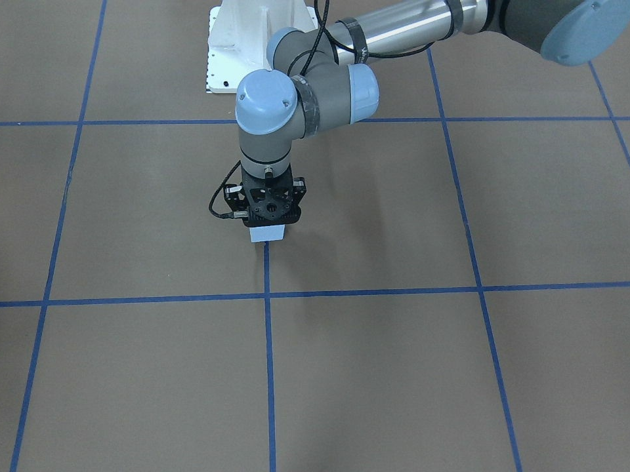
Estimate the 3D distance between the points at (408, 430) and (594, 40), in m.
0.66
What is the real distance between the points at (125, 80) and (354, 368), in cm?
79.7
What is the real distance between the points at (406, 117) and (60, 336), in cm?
82.6
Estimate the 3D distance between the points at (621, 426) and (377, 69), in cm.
86.4
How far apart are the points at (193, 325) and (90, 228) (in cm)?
28.5
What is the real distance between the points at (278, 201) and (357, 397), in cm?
36.4
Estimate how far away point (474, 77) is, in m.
1.08
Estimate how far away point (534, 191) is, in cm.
96.1
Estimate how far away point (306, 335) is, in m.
0.81
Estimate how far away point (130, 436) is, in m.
0.73
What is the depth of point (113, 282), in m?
0.83
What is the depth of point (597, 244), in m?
0.92
